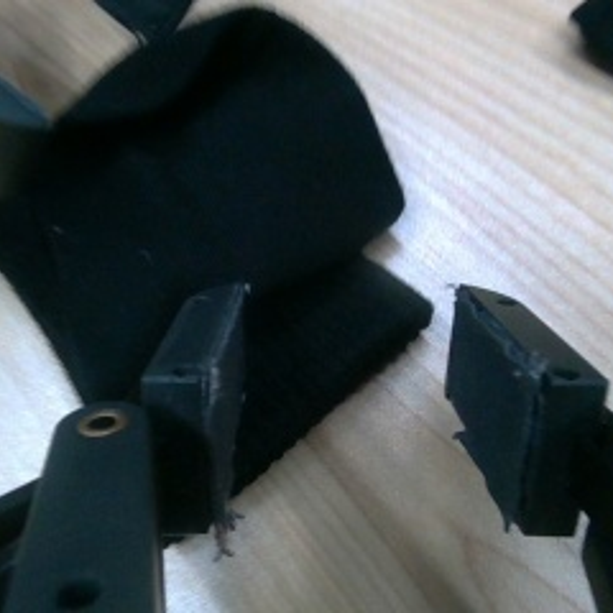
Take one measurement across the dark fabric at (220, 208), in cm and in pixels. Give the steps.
Physical size ≈ 8.9 cm
Edge pixels: (56, 352), (356, 90)
Size in pixels = √((356 − 56)² + (352 − 90)²) = 398 px
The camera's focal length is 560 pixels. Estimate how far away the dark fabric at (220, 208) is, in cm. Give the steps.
Depth = focal length × physical size / size in pixels = 560 × 8.9 / 398 = 12.5 cm
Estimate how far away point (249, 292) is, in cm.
10.0
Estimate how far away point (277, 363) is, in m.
0.10
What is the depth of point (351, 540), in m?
0.11
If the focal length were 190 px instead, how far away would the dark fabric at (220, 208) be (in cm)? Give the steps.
Depth = focal length × physical size / size in pixels = 190 × 8.9 / 398 = 4.2 cm
